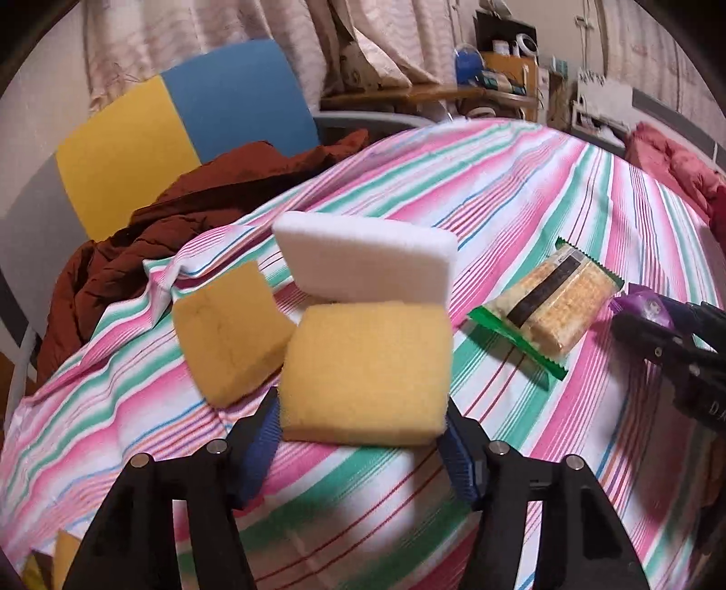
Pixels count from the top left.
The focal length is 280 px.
how far is it the yellow sponge located at 365,370 to pixel 233,392
[mm] Roughly is fine. Number only. -> 66
How far from the camera would you say the yellow sponge located at 365,370 is in mm? Roughly is fine. Number only. -> 105
Tell me how far it is between pixel 223,199 and pixel 129,431. [mm] Roughly is fine. Number only. -> 310
Say the depth of pixel 484,491. [mm] Roughly is fine. Number only. -> 60
camera to pixel 233,392 distance pls
[mm] Roughly is fine. Number only. -> 121
Need depth of pixel 223,199 from the camera. [mm] Roughly is fine. Number only. -> 326
How far does the camera sit from pixel 129,431 in mm? Roughly is fine. Number only. -> 130
In terms of distance from the camera, does pixel 576,448 exceed pixel 482,349? True or false? -> false
